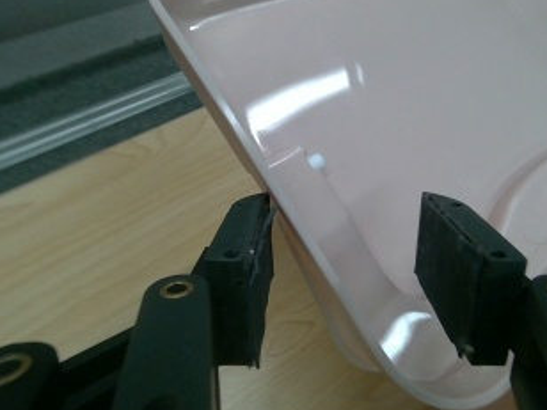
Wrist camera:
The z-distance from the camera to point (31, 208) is 0.262 metres.
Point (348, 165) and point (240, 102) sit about 0.044 metres from each other.
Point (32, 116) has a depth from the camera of 1.114 metres.
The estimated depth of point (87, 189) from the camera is 0.272 metres.
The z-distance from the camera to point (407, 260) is 0.122 metres.
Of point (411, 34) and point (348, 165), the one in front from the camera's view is point (348, 165).
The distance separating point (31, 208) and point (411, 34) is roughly 0.252 metres.
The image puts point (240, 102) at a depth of 0.135 metres.
